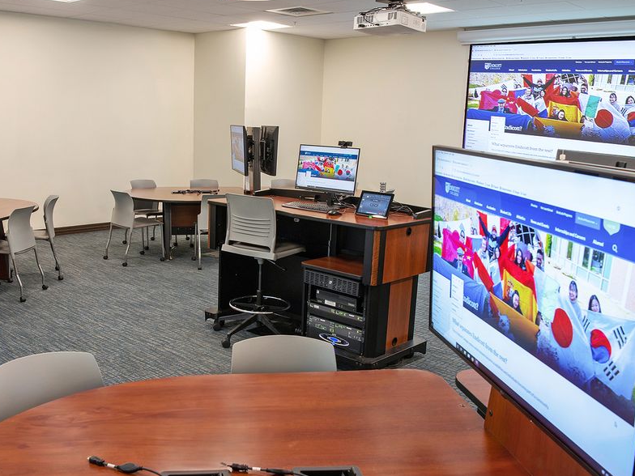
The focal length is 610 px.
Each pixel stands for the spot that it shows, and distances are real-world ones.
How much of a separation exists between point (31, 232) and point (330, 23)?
4836 mm

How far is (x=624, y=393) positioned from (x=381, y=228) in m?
3.03

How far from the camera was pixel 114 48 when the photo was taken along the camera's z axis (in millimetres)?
8679

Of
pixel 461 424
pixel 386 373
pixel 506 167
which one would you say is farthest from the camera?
pixel 386 373

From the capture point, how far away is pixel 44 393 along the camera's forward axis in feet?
6.26

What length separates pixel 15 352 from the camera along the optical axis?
422 centimetres

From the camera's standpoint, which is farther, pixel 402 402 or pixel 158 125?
pixel 158 125

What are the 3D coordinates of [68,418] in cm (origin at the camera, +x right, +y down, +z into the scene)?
(-71, 52, 167)

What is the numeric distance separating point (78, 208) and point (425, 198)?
5.11 m

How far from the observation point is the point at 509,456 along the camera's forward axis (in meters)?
1.63

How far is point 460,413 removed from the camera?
6.12 ft

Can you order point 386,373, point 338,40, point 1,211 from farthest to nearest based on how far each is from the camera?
point 338,40 → point 1,211 → point 386,373

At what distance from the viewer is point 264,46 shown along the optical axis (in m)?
8.99

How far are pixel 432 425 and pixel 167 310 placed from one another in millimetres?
3990

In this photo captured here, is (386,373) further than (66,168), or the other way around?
(66,168)

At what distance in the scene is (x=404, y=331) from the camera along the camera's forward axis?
182 inches

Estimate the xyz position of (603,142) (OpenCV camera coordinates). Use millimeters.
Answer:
(3273, -1110, 7400)

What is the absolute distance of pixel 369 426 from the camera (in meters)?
1.74

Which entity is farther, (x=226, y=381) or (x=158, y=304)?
(x=158, y=304)

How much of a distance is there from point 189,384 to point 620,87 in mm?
6891

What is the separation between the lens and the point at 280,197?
5.44 metres

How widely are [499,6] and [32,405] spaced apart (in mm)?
6336

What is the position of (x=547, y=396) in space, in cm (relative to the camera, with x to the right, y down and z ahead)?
(47, 32, 130)
